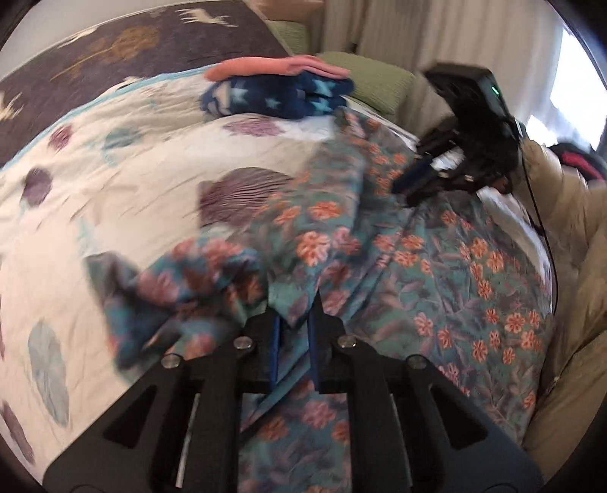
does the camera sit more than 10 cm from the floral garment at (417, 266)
yes
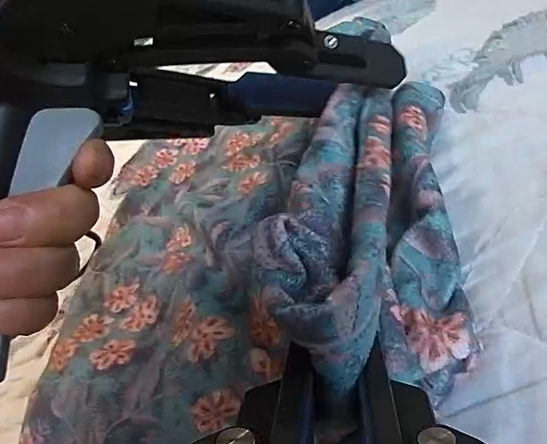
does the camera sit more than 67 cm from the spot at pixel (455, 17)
no
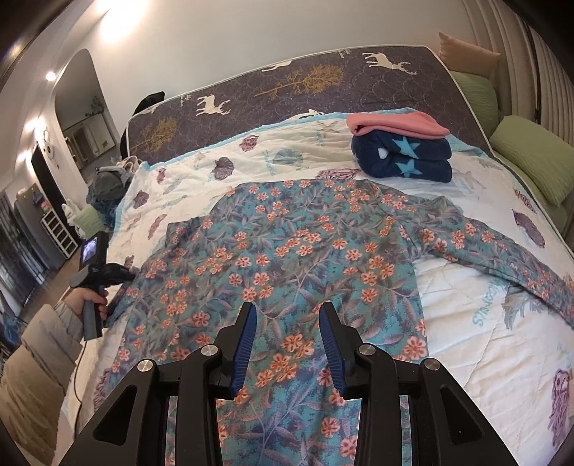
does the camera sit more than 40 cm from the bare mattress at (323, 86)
yes
